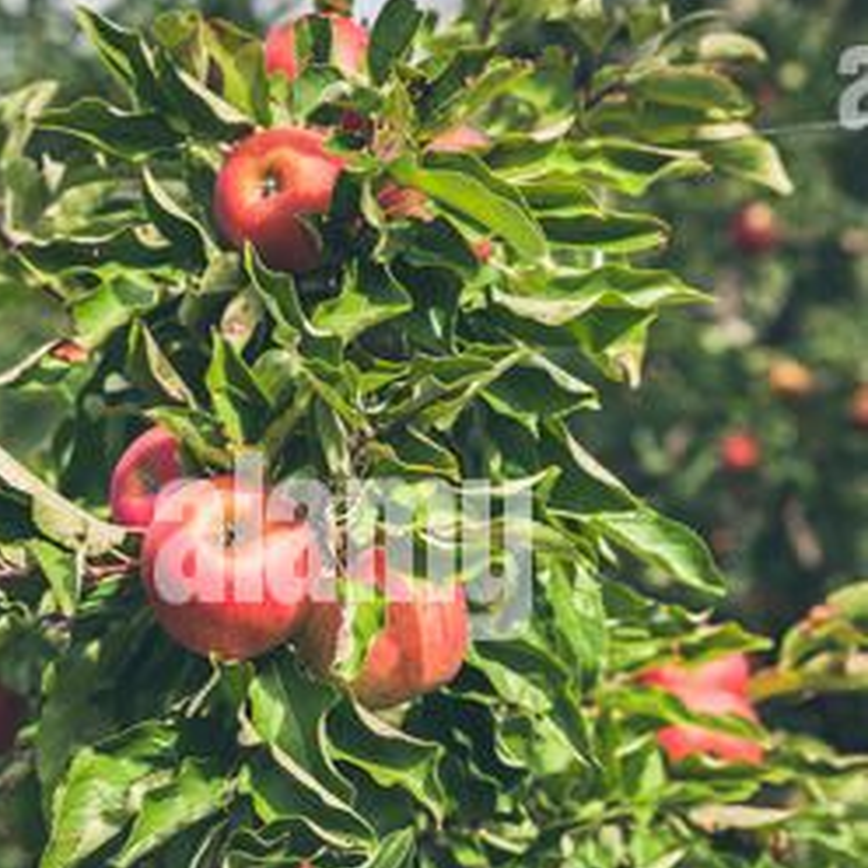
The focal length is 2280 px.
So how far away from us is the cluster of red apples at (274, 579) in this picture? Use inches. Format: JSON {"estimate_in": 38.1}
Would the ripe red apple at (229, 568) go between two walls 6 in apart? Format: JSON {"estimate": true}
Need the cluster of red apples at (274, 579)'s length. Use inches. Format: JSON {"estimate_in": 6.5}
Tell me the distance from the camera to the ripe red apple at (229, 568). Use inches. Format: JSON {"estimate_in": 37.6}
